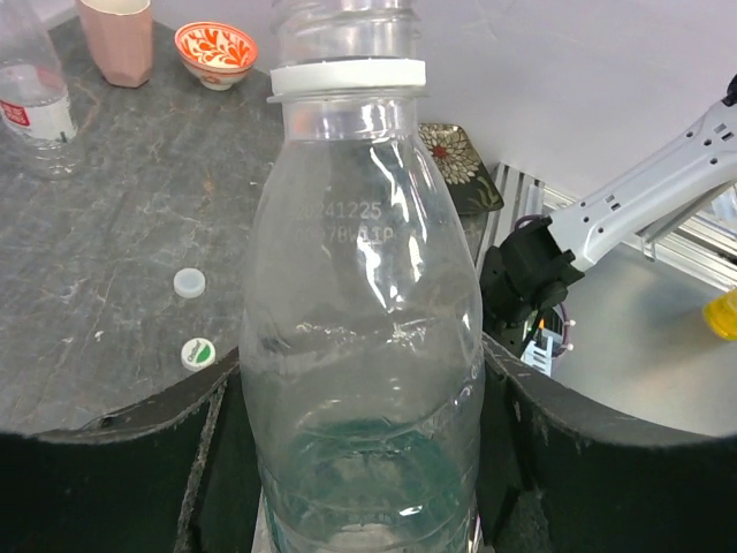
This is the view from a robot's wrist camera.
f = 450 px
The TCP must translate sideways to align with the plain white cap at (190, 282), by 0.20 metres left.
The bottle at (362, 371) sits 0.07 metres from the gripper's fingertips.
